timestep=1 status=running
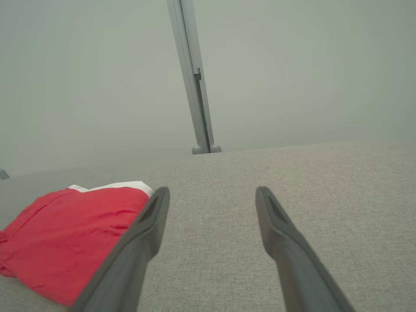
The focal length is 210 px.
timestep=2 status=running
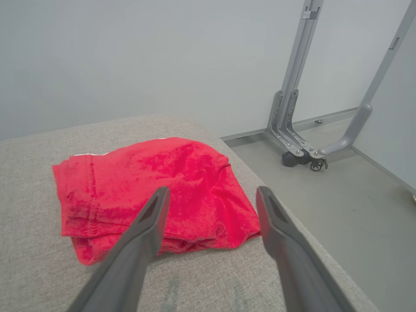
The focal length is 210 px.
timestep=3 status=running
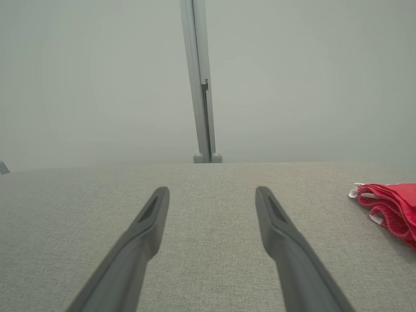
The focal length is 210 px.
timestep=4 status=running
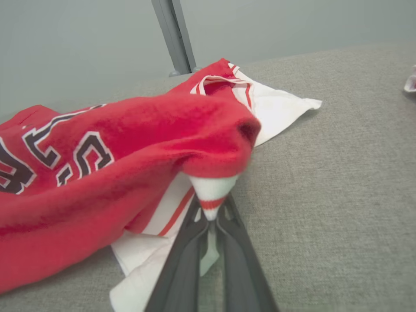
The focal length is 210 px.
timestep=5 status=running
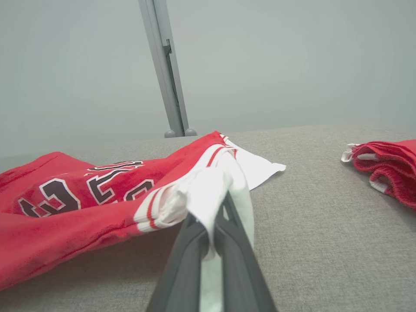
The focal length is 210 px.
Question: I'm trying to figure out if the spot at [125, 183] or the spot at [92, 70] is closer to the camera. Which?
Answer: the spot at [125, 183]

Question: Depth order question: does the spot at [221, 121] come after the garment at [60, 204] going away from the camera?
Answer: yes

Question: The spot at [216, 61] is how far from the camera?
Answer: 62.3cm

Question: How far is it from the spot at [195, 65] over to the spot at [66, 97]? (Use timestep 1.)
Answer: 48.6cm

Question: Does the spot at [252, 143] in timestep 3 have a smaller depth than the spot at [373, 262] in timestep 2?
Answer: no

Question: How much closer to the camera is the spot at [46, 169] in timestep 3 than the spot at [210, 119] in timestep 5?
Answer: 15.2cm

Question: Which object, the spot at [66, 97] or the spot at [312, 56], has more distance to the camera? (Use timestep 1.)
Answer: the spot at [66, 97]

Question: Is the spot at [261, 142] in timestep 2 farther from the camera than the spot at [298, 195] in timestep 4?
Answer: yes

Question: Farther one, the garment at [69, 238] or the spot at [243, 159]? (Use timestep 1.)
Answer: the spot at [243, 159]

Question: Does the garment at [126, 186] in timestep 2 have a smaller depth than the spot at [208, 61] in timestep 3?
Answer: yes

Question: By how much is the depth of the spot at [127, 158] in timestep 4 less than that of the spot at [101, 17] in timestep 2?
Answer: 39.8cm

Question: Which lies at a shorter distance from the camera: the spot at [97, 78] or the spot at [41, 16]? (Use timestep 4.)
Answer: the spot at [41, 16]

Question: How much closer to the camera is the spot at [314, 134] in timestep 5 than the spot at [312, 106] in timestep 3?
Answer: 33.7cm

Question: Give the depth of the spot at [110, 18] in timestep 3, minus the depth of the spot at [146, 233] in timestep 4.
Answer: 54.0cm

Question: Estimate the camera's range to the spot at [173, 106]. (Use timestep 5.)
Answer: 70.8cm

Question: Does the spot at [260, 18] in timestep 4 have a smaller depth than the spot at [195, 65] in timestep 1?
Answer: yes

